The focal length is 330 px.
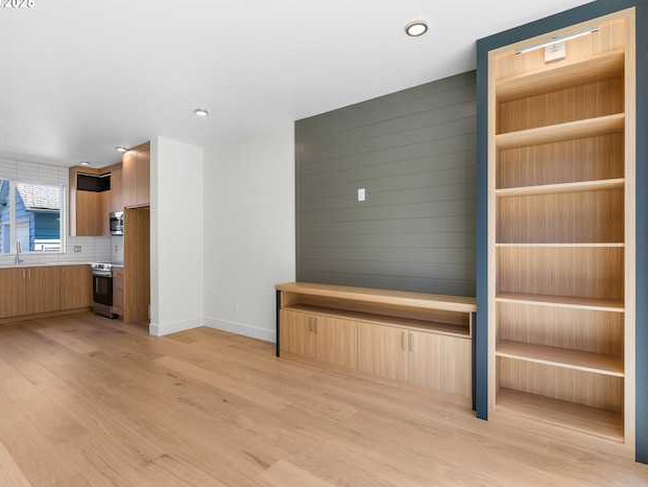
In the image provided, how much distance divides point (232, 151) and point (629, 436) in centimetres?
474

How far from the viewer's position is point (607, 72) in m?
2.19

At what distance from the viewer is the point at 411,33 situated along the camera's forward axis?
7.59 feet

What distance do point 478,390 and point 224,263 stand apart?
3525mm

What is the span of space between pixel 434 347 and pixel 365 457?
1.07 m

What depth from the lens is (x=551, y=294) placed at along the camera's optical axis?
2.45m

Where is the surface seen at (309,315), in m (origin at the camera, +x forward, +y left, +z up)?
(3.40, 0.15, -0.73)

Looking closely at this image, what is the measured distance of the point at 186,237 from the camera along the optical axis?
15.7ft

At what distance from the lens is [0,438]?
6.95ft

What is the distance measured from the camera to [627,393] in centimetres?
195

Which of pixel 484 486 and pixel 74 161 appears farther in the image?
pixel 74 161

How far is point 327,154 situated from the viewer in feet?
12.2

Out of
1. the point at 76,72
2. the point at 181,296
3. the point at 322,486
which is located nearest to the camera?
the point at 322,486

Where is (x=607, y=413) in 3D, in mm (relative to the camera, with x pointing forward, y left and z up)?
(2239, -1898, -1135)

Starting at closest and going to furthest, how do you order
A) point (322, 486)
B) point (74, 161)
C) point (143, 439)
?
point (322, 486) < point (143, 439) < point (74, 161)

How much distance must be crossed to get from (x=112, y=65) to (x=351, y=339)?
306cm

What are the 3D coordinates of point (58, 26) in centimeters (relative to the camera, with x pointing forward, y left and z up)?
(216, 173, 141)

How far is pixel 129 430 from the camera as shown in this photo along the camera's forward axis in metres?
2.21

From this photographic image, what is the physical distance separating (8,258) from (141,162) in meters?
3.13

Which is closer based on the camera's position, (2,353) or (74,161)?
(2,353)

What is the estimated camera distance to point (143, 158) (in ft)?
15.5

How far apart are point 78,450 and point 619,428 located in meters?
3.29

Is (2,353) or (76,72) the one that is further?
(2,353)
